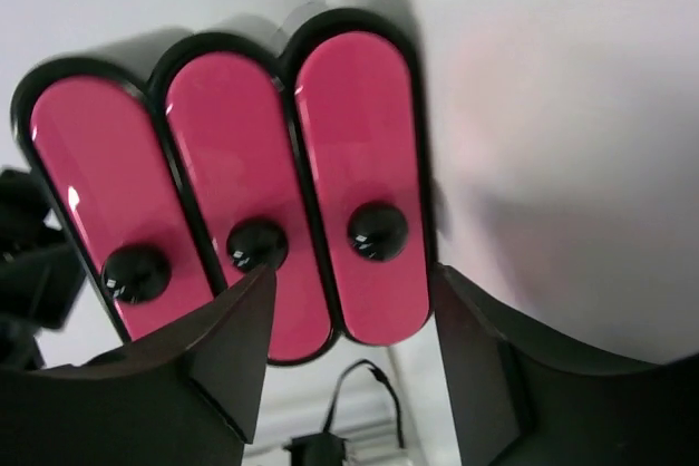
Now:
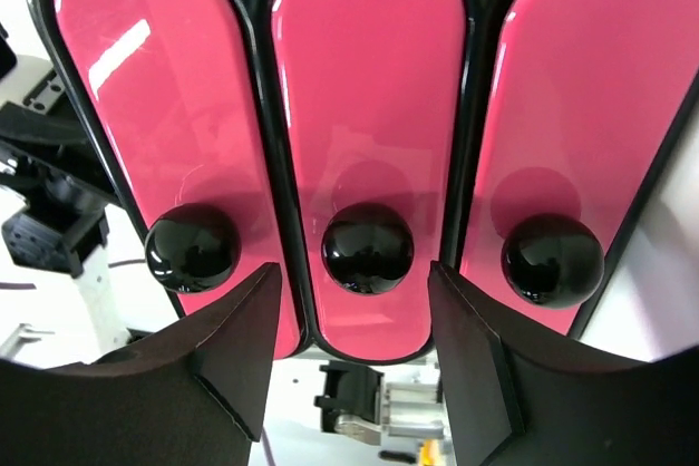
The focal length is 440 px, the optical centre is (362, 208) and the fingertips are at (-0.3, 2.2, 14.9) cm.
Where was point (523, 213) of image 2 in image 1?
[353, 204]
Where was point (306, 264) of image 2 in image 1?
[222, 278]
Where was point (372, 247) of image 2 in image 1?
[258, 240]
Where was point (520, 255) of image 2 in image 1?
[356, 230]
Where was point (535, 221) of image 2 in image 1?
[361, 207]
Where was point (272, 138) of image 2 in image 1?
[181, 187]
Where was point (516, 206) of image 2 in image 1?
[347, 200]
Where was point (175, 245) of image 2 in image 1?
[124, 271]
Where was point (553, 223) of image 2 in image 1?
[371, 206]
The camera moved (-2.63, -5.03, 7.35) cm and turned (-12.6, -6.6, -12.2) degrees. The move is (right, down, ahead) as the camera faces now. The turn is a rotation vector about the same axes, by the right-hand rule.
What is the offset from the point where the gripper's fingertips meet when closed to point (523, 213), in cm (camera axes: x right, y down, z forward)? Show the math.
Match in image 1: (353, 204)
Lens distortion: small
Without the rotation = (353, 204) rotated by (12.6, 6.6, 12.2) degrees = (416, 109)
Parallax in x = 416 − 523 = -107 px
Pixels from centre = 416 − 362 = 54 px
Depth = (focal length × move right − pixels from centre × move ahead) / parallax = (440 × (-2.63) − 54 × 7.35) / (-107) = (-1157.2 − 396.9) / (-107) = -1554.1 / (-107) = 14.5 cm
Right of the camera = (x − centre x) × depth / focal length = (523 − 362) × 14.5 / 440 = 5.3 cm
Down from the camera = (y − centre y) × depth / focal length = (213 − 208) × 14.5 / 440 = 0.2 cm
From the fingertips = (right, down, depth) − fingertips = (5.3, 0.2, 14.5) − (-0.3, 2.2, 14.9) = (5.6, -2.0, -0.4) cm
Between the fingers? no
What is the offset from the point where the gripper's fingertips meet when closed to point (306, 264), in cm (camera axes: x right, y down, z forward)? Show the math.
Match in image 1: (222, 278)
Lens distortion: small
Without the rotation = (222, 278) rotated by (12.6, 6.6, 12.2) degrees = (275, 156)
Parallax in y = 156 − 264 = -108 px
Pixels from centre = 156 − 208 = -52 px
Depth = (focal length × move down − pixels from centre × move ahead) / parallax = (440 × (-5.03) − (-52) × 7.35) / (-108) = (-2213.2 − (-382.2)) / (-108) = -1831 / (-108) = 17.0 cm
Right of the camera = (x − centre x) × depth / focal length = (306 − 362) × 17.0 / 440 = -2.2 cm
Down from the camera = (y − centre y) × depth / focal length = (264 − 208) × 17.0 / 440 = 2.2 cm
From the fingertips = (right, down, depth) − fingertips = (-2.2, 2.2, 17.0) − (-0.3, 2.2, 14.9) = (-1.9, 0.0, 2.1) cm
Between the fingers? maybe
